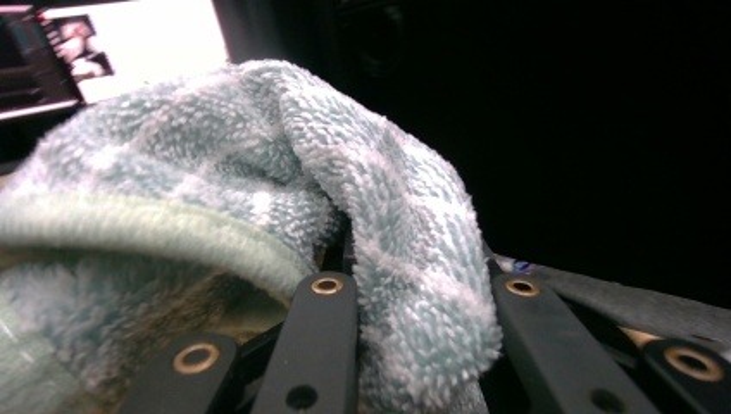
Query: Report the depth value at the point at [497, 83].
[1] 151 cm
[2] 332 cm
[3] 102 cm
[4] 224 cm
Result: [3]
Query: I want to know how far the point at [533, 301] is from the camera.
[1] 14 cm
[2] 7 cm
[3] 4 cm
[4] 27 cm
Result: [2]
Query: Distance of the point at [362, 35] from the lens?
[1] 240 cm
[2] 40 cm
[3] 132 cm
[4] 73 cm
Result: [3]
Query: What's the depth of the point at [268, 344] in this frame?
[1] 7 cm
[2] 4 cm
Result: [1]
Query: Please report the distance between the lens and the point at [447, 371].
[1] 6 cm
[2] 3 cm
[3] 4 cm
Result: [1]
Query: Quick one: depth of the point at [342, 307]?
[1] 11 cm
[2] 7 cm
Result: [2]
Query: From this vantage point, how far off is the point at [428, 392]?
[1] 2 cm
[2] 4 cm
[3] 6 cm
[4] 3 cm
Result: [3]
